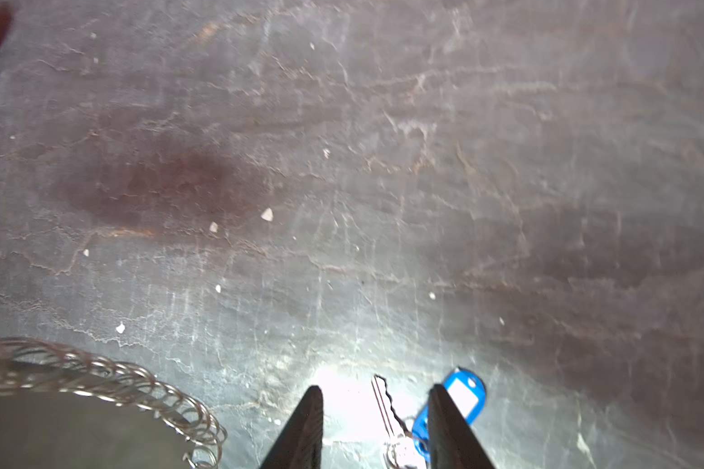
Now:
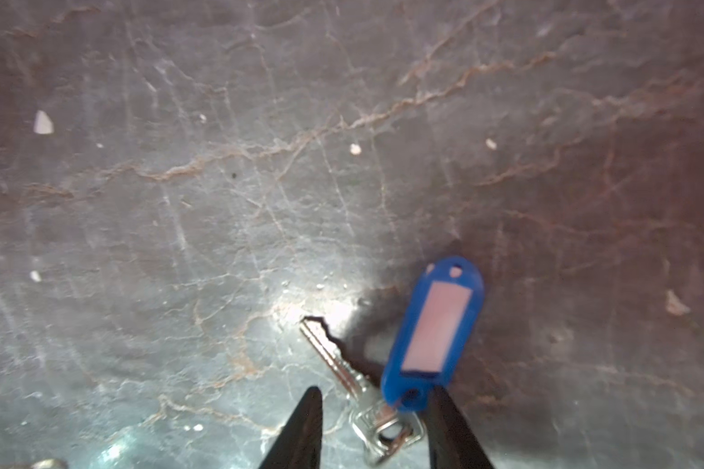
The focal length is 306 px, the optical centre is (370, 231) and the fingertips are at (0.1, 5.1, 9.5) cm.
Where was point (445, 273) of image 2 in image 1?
[464, 379]
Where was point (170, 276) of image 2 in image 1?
[303, 320]
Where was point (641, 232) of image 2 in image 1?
[568, 396]
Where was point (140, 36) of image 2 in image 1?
[340, 199]
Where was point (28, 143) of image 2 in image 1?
[253, 220]
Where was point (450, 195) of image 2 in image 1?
[475, 339]
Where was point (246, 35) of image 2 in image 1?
[394, 222]
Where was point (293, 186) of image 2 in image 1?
[393, 301]
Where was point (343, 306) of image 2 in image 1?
[399, 376]
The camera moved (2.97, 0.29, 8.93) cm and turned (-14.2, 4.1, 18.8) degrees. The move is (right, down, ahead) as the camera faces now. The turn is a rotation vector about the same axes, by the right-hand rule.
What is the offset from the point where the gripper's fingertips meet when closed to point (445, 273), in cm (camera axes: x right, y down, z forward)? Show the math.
Same point in image 1: (464, 379)
Lens distortion: small, but non-square pixels can throw off triangulation
Estimated depth ≈ 8.9 cm
Right of the camera = (x − centre x) × depth ÷ focal length = (445 − 370) × 8.9 ÷ 306 = 2.2 cm
Down from the camera = (y − centre y) × depth ÷ focal length = (273 − 231) × 8.9 ÷ 306 = 1.2 cm
From the fingertips = (right, down, depth) − fingertips = (2.2, 1.2, 8.9) − (0.1, 5.1, 9.5) = (2.1, -3.9, -0.6) cm
Between the fingers? no
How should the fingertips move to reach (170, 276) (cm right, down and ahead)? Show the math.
Same point in image 1: (303, 320)
Lens distortion: small
Corrected for the turn = (303, 320) rotated by (14.2, -4.1, -18.8) degrees = (303, 263)
Shift in x = 303 − 170 = 133 px
Pixels from centre = 303 − 370 = -67 px
Depth = (focal length × move right − pixels from centre × move ahead) ÷ shift = (306 × 2.97 − (-67) × 8.93) ÷ 133 = (908.82 − (-598.31)) ÷ 133 = 1507.13 ÷ 133 = 11.3 cm
Right of the camera = (x − centre x) × depth ÷ focal length = (170 − 370) × 11.3 ÷ 306 = -7.4 cm
Down from the camera = (y − centre y) × depth ÷ focal length = (276 − 231) × 11.3 ÷ 306 = 1.7 cm
From the fingertips = (right, down, depth) − fingertips = (-7.4, 1.7, 11.3) − (0.1, 5.1, 9.5) = (-7.5, -3.4, 1.8) cm
Between the fingers? no
